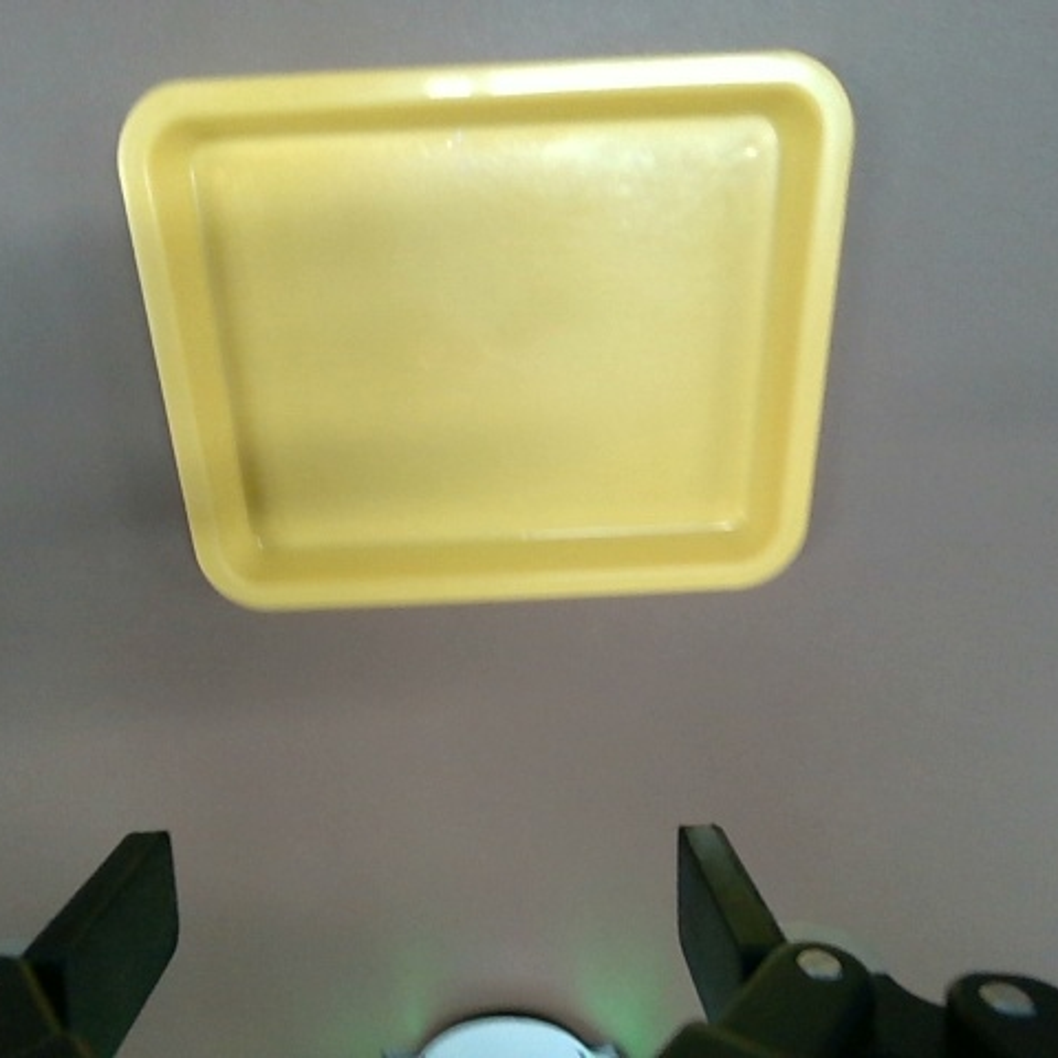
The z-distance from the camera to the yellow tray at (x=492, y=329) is 440 mm.
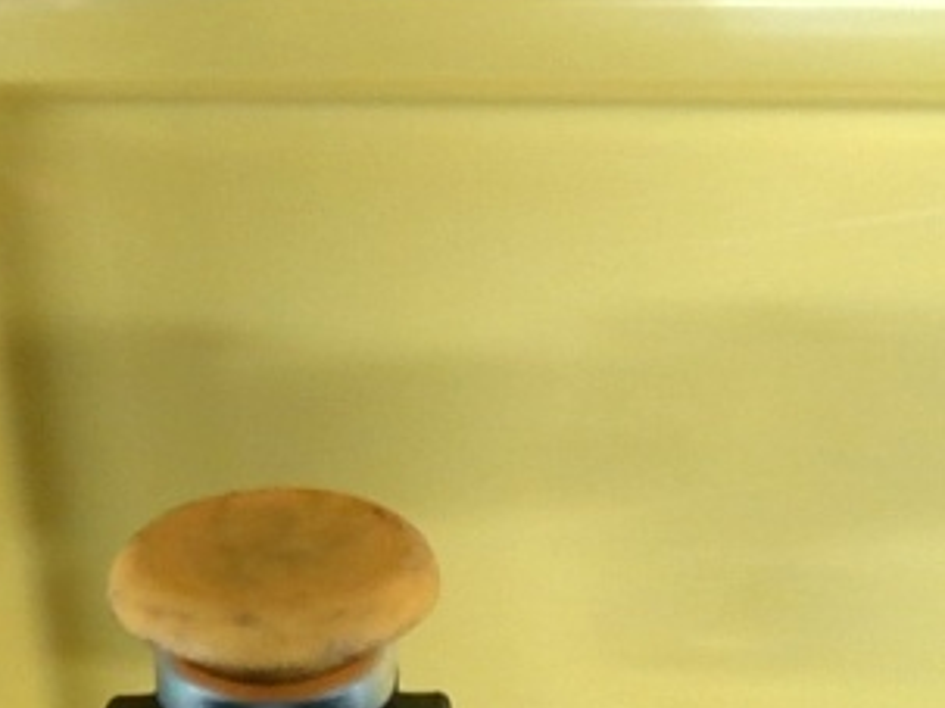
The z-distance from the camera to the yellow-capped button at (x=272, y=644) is 126 mm.
